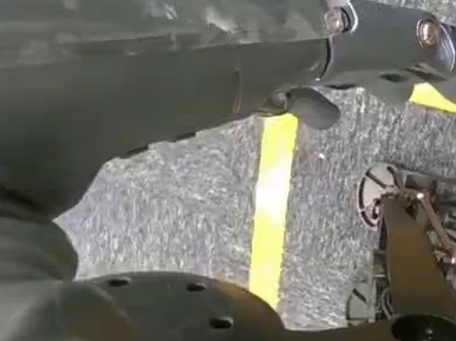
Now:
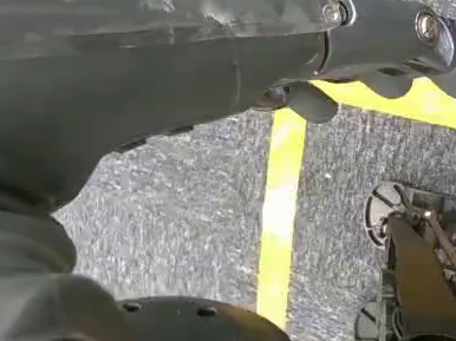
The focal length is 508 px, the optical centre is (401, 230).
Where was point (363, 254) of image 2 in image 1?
[355, 235]
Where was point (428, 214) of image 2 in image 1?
[420, 195]
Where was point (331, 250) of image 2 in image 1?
[324, 231]
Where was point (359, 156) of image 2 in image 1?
[353, 137]
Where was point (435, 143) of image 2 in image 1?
[429, 125]
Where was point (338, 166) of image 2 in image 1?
[332, 147]
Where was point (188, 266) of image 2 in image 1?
[181, 244]
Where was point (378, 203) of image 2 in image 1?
[371, 184]
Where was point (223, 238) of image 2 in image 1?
[217, 217]
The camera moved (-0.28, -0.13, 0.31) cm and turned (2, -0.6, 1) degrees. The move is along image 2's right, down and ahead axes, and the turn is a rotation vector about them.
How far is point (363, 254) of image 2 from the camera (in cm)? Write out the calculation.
Match in image 1: (355, 235)
Lens distortion: small
With the camera's turn undone = (355, 235) rotated by (-2, 0.6, -1) degrees = (361, 253)
Shift in x = 361 - 363 = -2 px, too small to triangulate
Depth by eye ≈ 78.4 cm
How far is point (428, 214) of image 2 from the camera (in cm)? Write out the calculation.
Match in image 1: (420, 195)
Lens distortion: small
With the camera's turn undone = (420, 195) rotated by (-2, 0.6, -1) degrees = (425, 212)
Shift in x = 425 - 428 = -3 px, too small to triangulate
Depth by eye ≈ 67.9 cm
